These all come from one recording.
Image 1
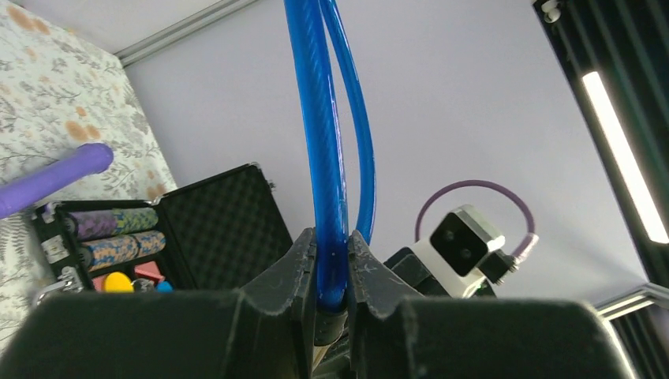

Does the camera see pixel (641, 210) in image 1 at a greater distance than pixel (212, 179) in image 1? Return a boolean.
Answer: true
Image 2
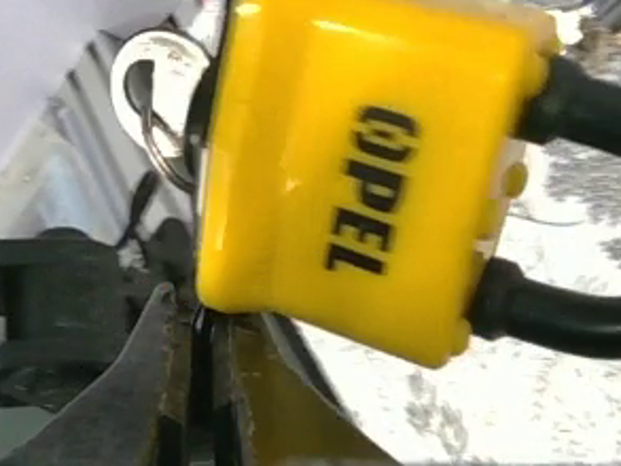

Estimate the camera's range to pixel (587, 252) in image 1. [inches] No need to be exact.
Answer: The z-distance from the camera to pixel (587, 252) in image 1 is 32 inches.
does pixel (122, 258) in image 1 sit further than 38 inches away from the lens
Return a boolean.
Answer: false
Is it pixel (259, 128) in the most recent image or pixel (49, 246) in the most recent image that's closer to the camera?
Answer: Comparing how far pixel (259, 128) in the most recent image and pixel (49, 246) in the most recent image are from the camera, the nearer is pixel (259, 128) in the most recent image.
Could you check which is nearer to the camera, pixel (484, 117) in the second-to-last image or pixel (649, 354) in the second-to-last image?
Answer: Between pixel (484, 117) in the second-to-last image and pixel (649, 354) in the second-to-last image, the one that comes first in depth is pixel (484, 117) in the second-to-last image.
